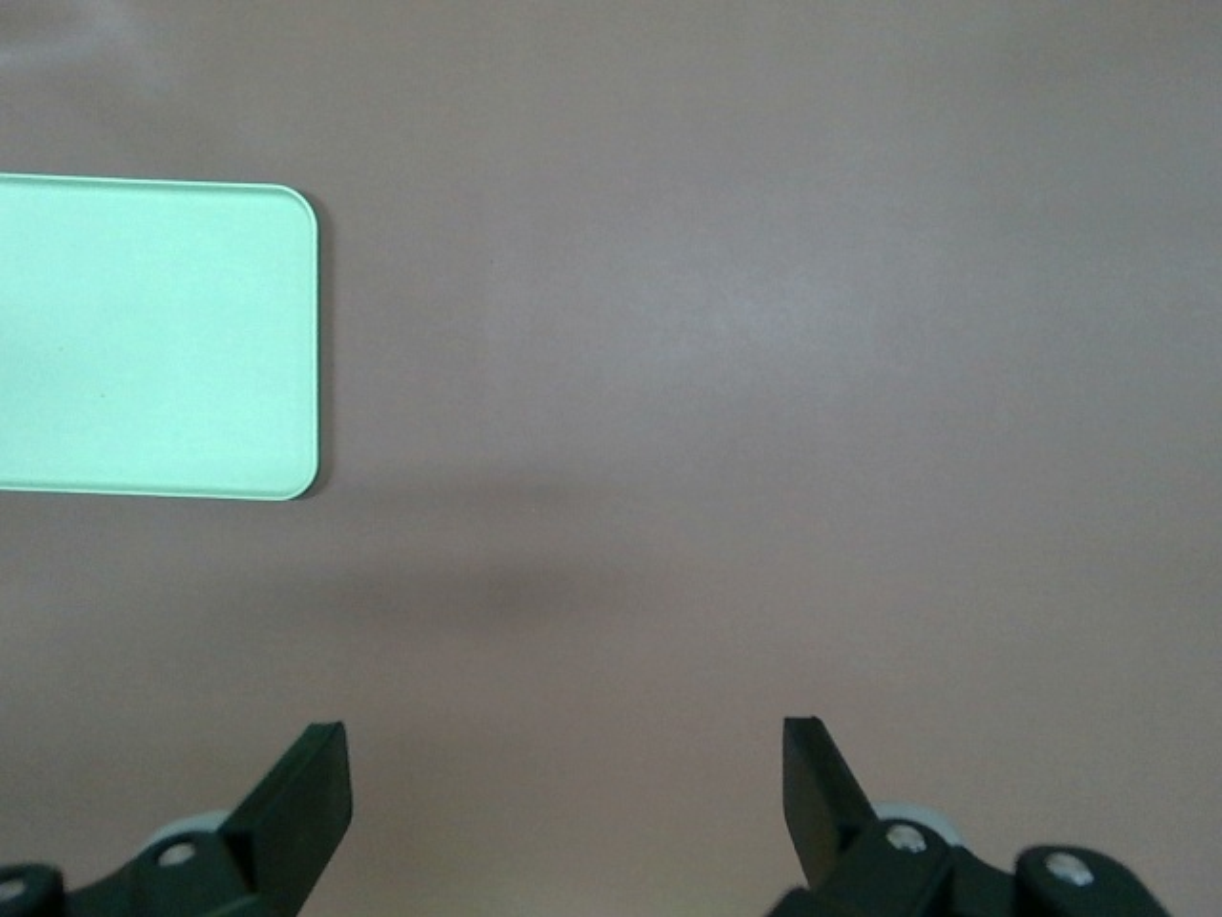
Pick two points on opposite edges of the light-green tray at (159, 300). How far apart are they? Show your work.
Physical size: about 26.7 cm
Edges: (159, 182), (159, 493)
Size in the image = 493 - 182 = 311 px
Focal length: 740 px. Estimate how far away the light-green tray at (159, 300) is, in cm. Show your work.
Depth = focal length * physical size / size in the image = 740 * 26.7 / 311 = 63.5 cm
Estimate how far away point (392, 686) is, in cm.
66.9
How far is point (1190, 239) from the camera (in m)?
0.62
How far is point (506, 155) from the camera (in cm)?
61.5
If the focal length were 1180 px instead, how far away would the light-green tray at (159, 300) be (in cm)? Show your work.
Depth = focal length * physical size / size in the image = 1180 * 26.7 / 311 = 101.3 cm
